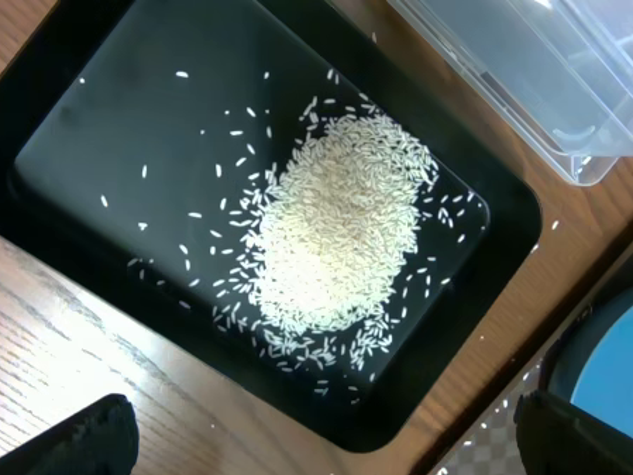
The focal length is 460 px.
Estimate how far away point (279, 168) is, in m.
0.270
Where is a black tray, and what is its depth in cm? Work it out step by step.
Position in the image: (89, 113)
Edges: (32, 37), (481, 318)
Size in the image = sqrt((481 - 32)^2 + (318 - 37)^2) = 530 px
Physical size ≈ 27.7 cm
Distance = focal length * physical size / size in the image = 460 * 27.7 / 530 = 24.0 cm
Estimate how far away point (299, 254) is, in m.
0.279
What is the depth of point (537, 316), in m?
0.325
